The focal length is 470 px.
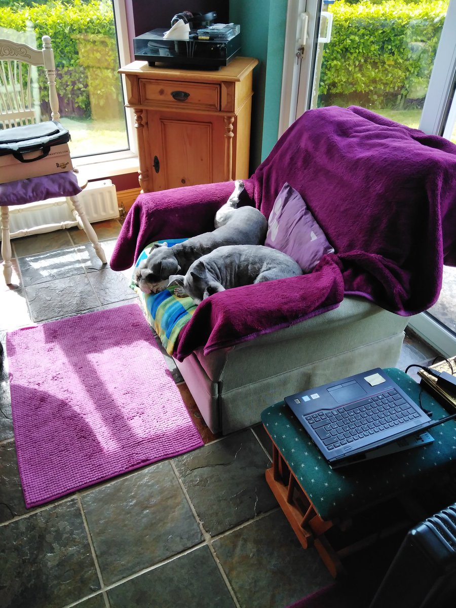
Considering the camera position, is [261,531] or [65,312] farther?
[65,312]

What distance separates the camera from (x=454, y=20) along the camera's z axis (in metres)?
1.63

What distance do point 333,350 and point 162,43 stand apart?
173cm

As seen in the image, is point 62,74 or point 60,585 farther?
point 62,74

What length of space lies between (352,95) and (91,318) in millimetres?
1650

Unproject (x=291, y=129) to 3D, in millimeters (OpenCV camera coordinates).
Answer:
(275, -761, 2049)

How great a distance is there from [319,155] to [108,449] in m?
1.34

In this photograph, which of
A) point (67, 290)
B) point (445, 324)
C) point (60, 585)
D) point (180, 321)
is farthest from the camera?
point (67, 290)

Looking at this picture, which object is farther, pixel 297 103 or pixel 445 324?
pixel 297 103

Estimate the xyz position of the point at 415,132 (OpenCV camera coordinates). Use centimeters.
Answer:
(68, -62, 169)

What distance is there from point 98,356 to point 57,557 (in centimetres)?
84

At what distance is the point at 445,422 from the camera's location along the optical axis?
51.9 inches

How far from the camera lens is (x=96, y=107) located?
2971 mm

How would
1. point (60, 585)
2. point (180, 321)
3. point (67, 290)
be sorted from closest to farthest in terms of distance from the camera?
point (60, 585) < point (180, 321) < point (67, 290)

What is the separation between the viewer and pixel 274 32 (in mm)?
2381

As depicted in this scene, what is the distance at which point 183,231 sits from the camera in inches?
81.1

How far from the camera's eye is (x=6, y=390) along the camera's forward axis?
1.86 metres

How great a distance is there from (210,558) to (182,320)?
74 centimetres

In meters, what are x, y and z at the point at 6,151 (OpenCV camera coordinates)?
(-1.01, -0.70, 2.14)

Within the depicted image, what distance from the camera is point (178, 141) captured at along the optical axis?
251cm

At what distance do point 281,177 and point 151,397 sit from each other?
106cm

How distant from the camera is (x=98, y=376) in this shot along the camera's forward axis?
75.2 inches

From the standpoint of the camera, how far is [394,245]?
1472mm
